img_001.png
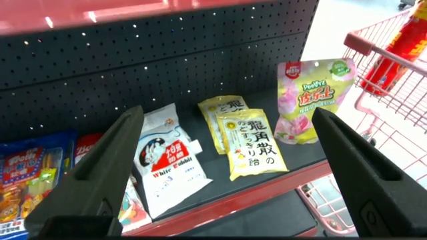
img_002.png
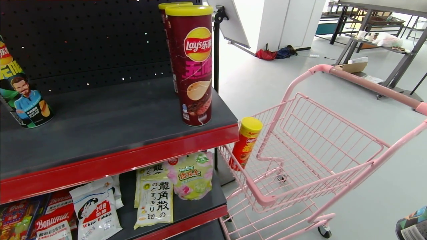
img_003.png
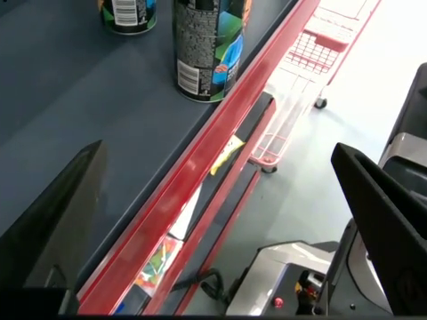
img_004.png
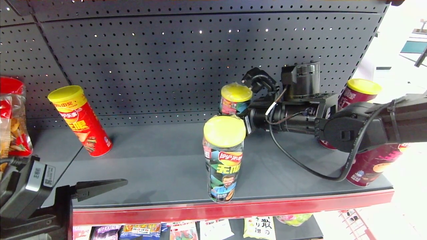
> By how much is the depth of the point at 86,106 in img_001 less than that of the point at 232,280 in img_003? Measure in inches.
23.1 in.
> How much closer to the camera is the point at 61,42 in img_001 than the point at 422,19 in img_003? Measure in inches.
66.1 in.
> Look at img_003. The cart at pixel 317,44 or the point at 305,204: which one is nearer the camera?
The cart at pixel 317,44.
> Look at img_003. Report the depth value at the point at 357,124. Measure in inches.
~62.4 in.
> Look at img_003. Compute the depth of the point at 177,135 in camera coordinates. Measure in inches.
~11.1 in.
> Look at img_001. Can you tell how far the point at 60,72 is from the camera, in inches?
~18.1 in.
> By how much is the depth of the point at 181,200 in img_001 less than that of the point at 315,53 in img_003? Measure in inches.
14.7 in.
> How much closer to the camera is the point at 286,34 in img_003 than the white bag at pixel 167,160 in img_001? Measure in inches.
2.5 in.
